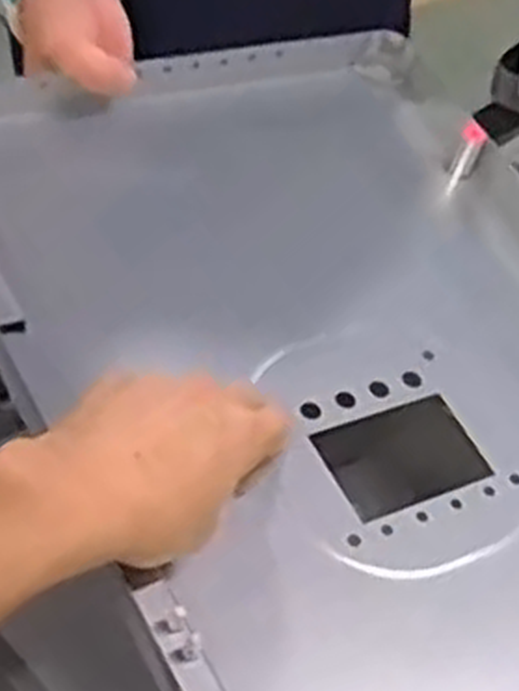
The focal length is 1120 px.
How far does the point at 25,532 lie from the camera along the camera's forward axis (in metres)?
0.393

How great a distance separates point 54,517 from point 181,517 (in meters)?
0.066

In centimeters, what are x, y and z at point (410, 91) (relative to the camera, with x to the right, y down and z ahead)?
(10.4, -17.2, 79.9)

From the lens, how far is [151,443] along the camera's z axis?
44.9 cm

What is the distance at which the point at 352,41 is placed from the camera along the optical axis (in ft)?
2.577

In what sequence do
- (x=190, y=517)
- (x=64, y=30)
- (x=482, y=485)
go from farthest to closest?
(x=64, y=30) > (x=482, y=485) > (x=190, y=517)

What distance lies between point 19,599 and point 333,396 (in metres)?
0.256

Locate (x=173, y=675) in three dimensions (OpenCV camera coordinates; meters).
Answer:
(-0.037, 0.141, 0.467)

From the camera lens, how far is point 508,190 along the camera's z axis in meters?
0.744

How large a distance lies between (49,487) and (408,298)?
0.993 ft

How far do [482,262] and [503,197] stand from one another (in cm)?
7.2

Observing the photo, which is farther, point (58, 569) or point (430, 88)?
point (430, 88)

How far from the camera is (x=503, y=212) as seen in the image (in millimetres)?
734

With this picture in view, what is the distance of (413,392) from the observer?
61.7 cm

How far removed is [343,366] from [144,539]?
21.1 cm

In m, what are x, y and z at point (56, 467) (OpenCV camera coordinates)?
(-0.075, 0.046, 0.417)

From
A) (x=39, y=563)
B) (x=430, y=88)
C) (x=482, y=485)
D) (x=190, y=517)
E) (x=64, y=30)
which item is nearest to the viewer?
(x=39, y=563)

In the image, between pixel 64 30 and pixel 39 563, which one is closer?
pixel 39 563

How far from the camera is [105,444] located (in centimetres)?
43.7

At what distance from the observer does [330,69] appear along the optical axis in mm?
763

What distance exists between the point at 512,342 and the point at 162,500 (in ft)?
0.961

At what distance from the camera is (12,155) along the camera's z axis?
673 millimetres

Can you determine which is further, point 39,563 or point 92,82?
point 92,82
